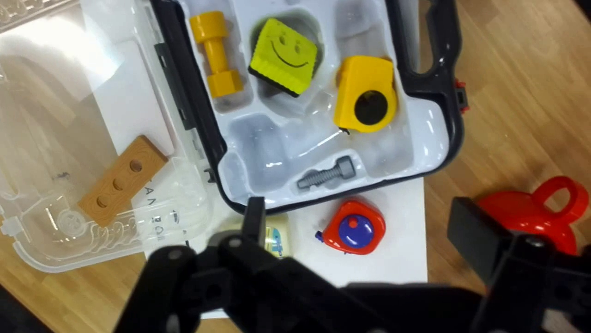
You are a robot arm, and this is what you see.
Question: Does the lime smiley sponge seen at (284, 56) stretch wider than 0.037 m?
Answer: yes

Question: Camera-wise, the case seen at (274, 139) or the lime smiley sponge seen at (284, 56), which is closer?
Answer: the lime smiley sponge

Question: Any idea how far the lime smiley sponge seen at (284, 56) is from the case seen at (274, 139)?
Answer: 8.4 cm

